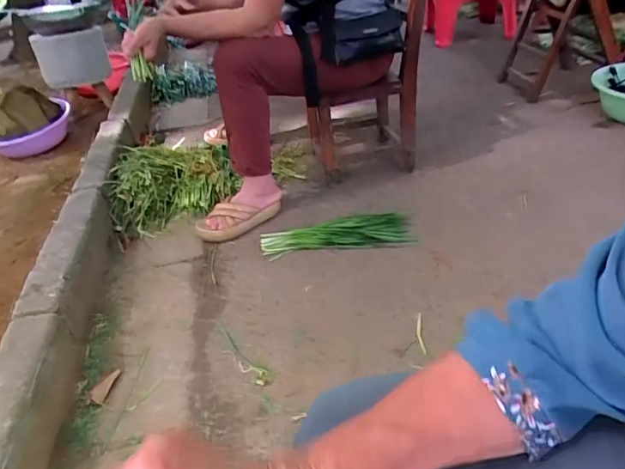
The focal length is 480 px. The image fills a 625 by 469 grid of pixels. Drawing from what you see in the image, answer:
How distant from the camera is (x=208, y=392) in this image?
921mm

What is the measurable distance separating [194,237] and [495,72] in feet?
4.235

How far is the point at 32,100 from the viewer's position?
169.1cm

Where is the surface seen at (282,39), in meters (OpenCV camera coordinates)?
(-0.068, -0.439, 1.100)

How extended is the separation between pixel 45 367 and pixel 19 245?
625mm

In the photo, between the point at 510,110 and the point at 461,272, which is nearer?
the point at 461,272

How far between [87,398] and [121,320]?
20.2 cm

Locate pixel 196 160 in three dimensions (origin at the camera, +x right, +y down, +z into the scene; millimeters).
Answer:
(-373, -239, 1574)

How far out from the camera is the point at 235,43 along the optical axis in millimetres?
992

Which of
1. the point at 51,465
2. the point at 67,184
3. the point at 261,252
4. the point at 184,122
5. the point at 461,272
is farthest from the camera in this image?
the point at 184,122

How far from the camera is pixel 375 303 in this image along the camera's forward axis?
1044mm

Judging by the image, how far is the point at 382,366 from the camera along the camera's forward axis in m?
0.913

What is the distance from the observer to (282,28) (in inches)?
55.04

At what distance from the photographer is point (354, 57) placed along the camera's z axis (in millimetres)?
1142

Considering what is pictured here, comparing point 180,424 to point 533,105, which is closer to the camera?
point 180,424

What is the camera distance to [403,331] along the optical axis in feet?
3.196

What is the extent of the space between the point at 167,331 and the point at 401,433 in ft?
2.935

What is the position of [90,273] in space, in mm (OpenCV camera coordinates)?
(-514, 91, 1143)

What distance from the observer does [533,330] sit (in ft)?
0.986

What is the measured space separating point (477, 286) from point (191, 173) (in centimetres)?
94.2

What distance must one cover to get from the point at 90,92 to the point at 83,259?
1.181 metres

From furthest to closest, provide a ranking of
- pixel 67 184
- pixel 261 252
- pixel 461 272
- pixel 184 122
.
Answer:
pixel 184 122, pixel 67 184, pixel 261 252, pixel 461 272

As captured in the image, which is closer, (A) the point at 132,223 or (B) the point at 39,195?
(A) the point at 132,223
